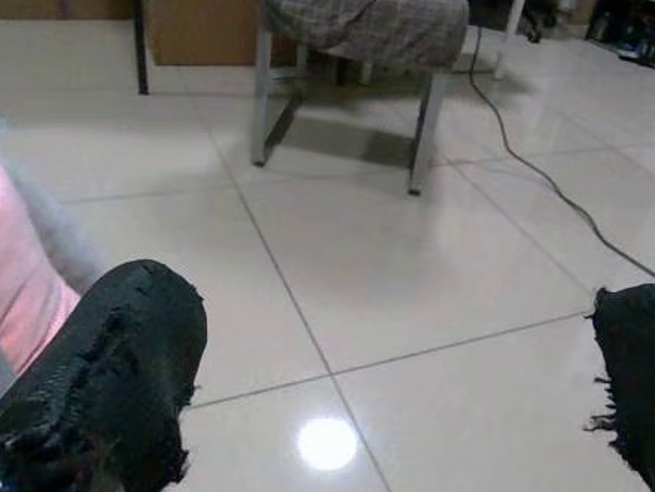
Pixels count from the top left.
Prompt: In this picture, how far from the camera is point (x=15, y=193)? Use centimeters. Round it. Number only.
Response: 69

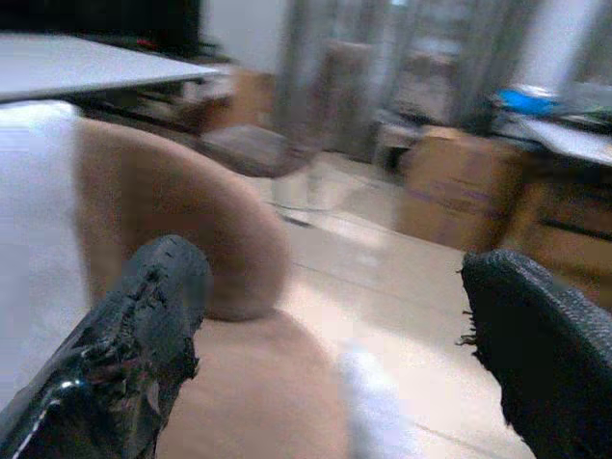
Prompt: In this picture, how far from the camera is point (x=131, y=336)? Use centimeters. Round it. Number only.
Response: 7

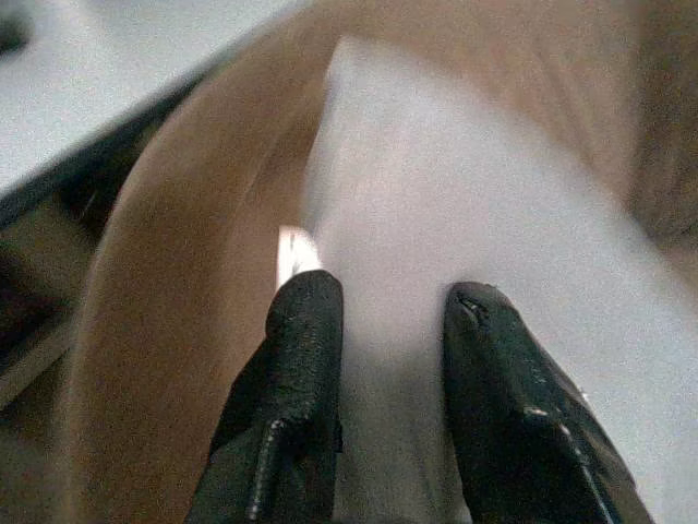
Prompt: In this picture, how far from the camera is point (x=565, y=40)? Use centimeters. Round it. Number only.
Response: 42

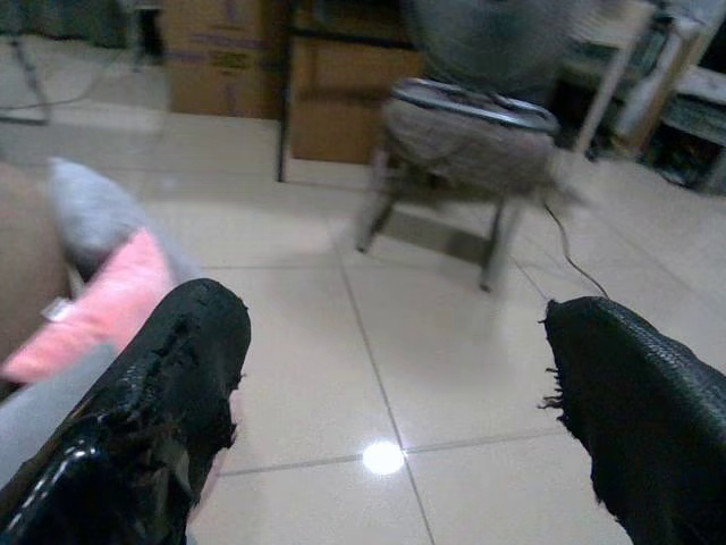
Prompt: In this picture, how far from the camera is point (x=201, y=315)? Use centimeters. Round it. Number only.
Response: 8

